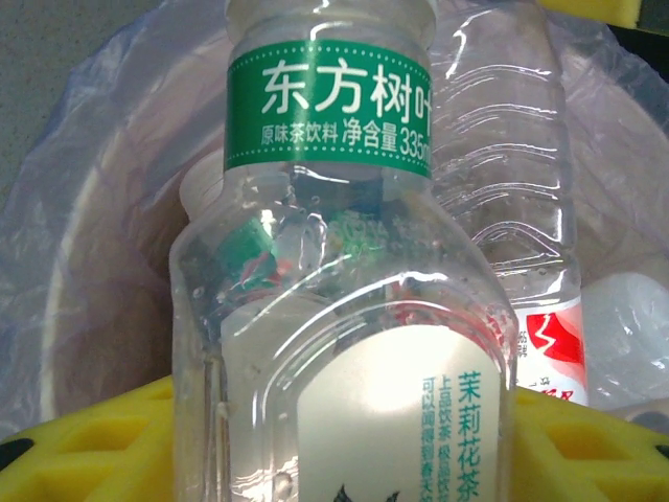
Question: Report the depth value at the surface at (374, 38).
Answer: approximately 77 millimetres

Question: Tell me the distance from the viewpoint to the green-banded bottle seen at (345, 345). Don't guess: give "absent" if it isn't shown.
Answer: approximately 57 millimetres

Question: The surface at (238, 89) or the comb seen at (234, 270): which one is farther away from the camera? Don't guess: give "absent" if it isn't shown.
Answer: absent

Question: How far off is the surface at (408, 94) from whoever took this picture?
Answer: approximately 77 millimetres

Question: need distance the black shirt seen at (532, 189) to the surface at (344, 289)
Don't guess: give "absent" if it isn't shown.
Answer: absent

